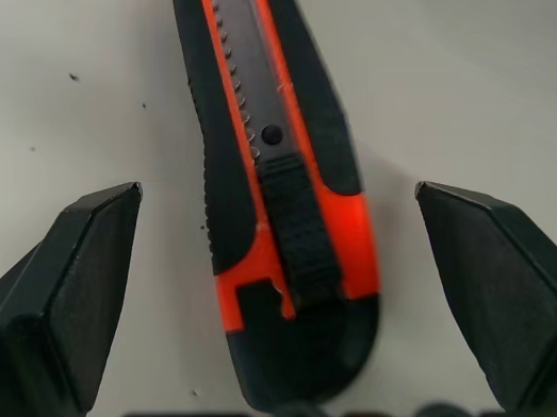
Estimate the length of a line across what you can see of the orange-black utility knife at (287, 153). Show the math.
Real size ≈ 3.3 cm
Edge pixels: (206, 166), (350, 144)
Size in pixels = √((350 - 206)² + (166 - 144)²) = 146 px
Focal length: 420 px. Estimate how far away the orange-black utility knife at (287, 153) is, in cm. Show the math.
Depth = focal length · real size / size in pixels = 420 · 3.3 / 146 = 9.5 cm
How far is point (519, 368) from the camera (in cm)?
6.7
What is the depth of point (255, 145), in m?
0.097
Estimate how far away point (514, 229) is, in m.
0.070
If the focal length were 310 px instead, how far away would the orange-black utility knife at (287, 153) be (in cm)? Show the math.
Depth = focal length · real size / size in pixels = 310 · 3.3 / 146 = 7.0 cm
